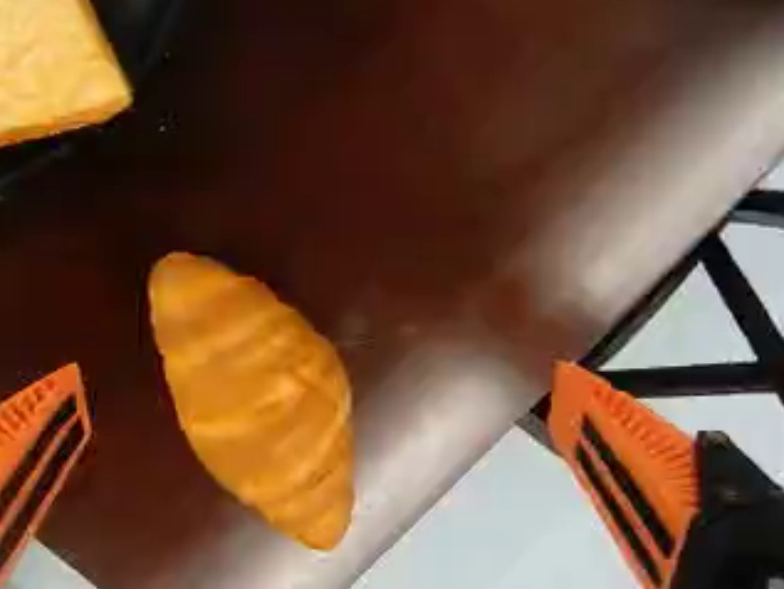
Operator: If the fingers spread to 10 centimeters, is the ridged golden croissant narrow enough for them? Reply YES or NO.
Robot: YES
Operator: Does the ridged golden croissant have to shift right or left so it's in the horizontal middle of the photo?
Robot: right
